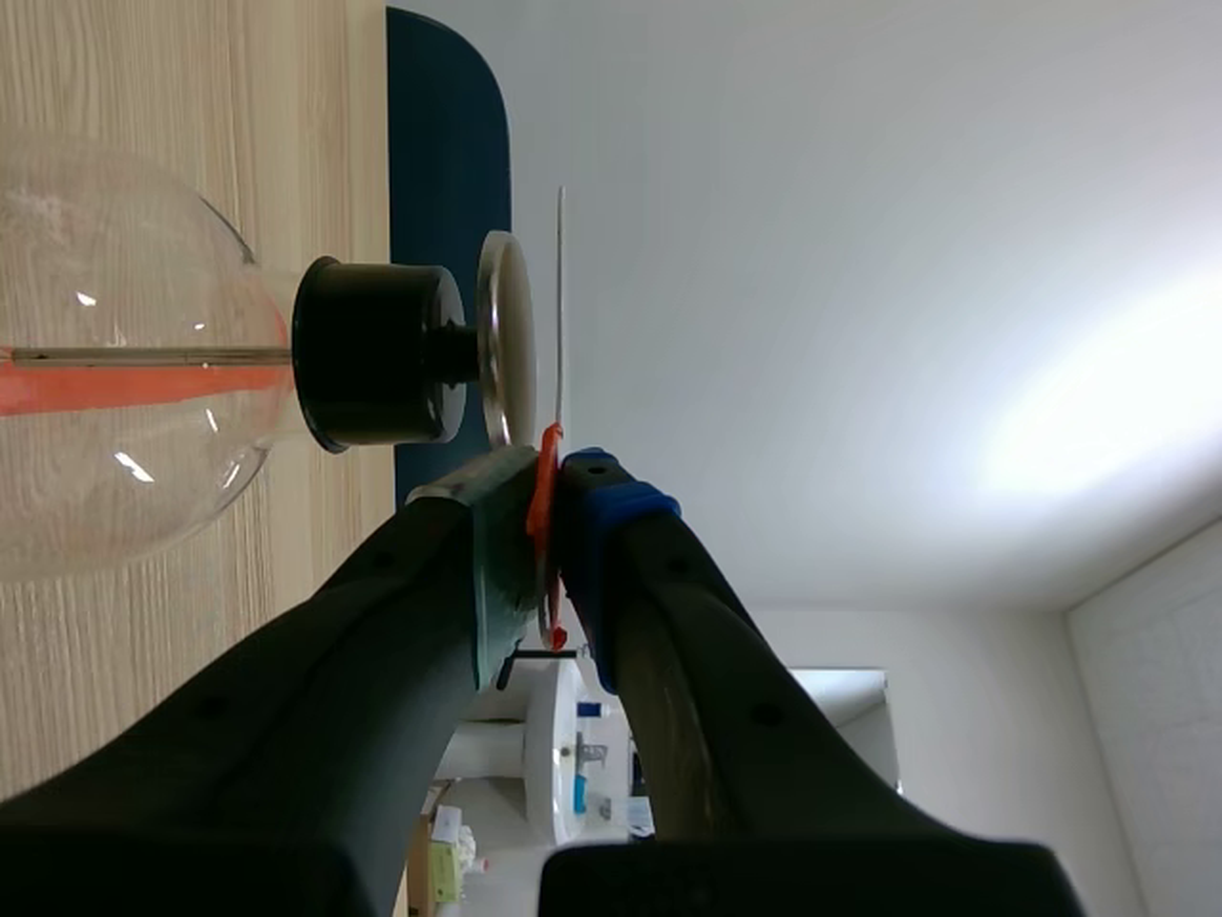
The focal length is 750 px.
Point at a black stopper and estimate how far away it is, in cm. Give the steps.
Pixel: (384, 348)
Edges: (385, 266), (385, 442)
Apparent size = 442 - 266 = 176 px
Physical size ~ 3.4 cm
Distance from the camera = focal length * physical size / apparent size = 750 * 3.4 / 176 = 14.5 cm
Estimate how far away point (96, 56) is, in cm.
24.3
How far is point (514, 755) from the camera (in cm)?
225.5
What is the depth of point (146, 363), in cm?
13.4
